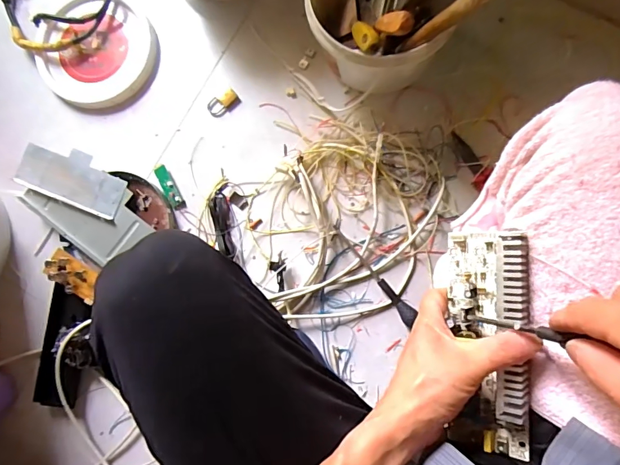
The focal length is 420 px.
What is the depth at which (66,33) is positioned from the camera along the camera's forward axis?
0.814m

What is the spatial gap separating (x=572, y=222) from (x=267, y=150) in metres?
0.544

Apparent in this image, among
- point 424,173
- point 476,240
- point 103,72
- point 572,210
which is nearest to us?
point 572,210

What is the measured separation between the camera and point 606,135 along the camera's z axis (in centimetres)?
30.3

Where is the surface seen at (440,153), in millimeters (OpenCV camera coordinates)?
(224, -136, 725)

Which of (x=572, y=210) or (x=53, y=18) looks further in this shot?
(x=53, y=18)

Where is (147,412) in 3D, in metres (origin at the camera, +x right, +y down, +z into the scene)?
(-0.127, 0.142, 0.337)

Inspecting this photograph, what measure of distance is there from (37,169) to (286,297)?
501mm

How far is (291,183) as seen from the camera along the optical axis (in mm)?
756

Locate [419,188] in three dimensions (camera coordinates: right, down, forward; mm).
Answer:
(189, -75, 723)

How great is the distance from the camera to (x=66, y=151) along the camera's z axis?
0.773 m

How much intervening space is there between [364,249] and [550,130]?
1.370 feet

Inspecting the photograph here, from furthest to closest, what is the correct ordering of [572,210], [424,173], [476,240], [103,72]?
[103,72], [424,173], [476,240], [572,210]

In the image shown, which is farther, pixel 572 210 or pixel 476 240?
pixel 476 240

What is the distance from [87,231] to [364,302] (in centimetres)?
50.6

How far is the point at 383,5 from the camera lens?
612 mm

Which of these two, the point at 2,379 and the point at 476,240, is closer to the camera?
the point at 476,240

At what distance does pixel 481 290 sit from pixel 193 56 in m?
0.722

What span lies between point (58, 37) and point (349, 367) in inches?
31.98

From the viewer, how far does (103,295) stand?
0.340 m

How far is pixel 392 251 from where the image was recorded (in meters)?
0.732

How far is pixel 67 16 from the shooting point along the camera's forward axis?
0.830 metres

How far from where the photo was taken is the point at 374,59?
2.062 ft
